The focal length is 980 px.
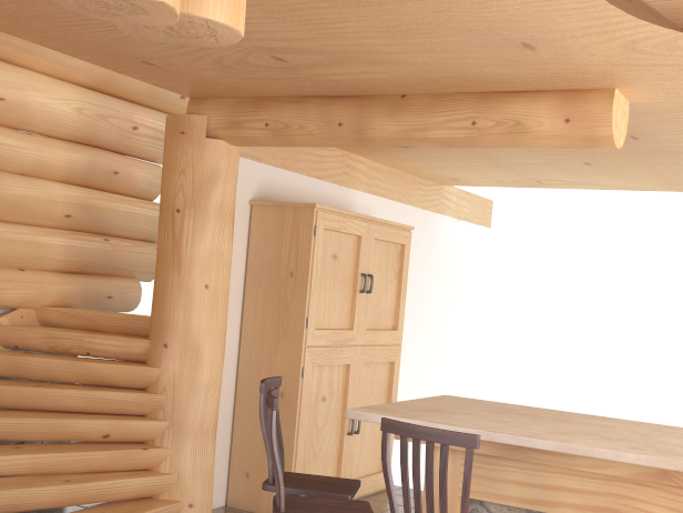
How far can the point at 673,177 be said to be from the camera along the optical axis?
8960mm

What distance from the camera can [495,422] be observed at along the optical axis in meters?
4.27

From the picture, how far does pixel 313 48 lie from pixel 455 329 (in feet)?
22.8

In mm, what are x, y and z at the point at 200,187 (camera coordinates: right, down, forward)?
(-998, -487, 6951)

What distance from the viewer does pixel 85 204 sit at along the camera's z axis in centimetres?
776

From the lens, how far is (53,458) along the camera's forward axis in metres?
6.23

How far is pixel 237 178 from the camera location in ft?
24.8

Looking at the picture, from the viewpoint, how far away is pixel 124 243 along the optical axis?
27.0 ft

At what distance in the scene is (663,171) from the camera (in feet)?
28.5

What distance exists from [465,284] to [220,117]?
5.79 metres

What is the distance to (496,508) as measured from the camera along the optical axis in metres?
4.09

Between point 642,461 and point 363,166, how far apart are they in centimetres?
601

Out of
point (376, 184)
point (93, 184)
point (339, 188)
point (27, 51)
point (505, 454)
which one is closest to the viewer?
point (505, 454)

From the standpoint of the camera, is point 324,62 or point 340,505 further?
point 324,62

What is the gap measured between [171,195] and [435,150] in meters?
2.61

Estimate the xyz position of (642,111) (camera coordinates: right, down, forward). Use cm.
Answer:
(187, -90, 622)

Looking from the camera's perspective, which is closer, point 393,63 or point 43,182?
point 393,63

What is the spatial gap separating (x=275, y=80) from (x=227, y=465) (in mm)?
3135

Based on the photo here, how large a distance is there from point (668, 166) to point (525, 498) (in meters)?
5.07

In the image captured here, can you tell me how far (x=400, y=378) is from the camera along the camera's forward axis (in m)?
10.5

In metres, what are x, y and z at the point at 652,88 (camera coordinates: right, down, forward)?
(1.73, -0.93, 5.57)

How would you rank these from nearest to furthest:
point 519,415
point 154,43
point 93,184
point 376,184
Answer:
point 519,415, point 154,43, point 93,184, point 376,184
